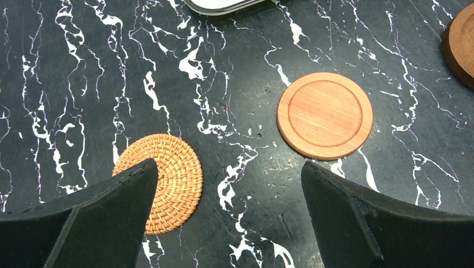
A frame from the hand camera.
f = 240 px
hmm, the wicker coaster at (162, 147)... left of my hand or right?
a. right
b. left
b
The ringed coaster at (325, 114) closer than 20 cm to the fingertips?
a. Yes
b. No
a
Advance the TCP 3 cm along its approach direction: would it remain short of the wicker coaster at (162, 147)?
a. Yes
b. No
a
